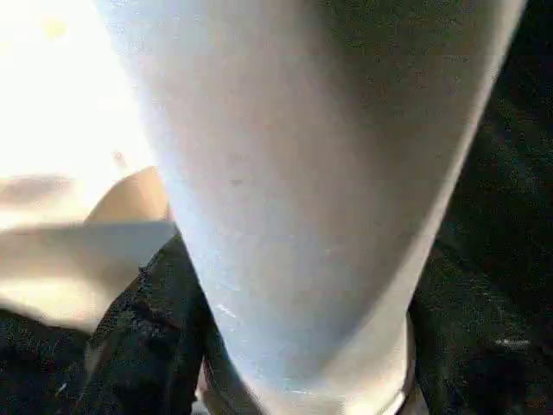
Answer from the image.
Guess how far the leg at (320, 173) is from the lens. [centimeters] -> That's 4.4 cm.
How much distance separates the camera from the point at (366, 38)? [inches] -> Roughly 1.4 in from the viewpoint.
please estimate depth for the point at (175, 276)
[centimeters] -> The camera is 7.7 cm from the point at (175, 276).
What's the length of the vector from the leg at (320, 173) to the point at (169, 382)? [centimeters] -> It comes to 5.0 cm.
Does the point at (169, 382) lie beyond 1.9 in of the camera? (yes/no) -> yes
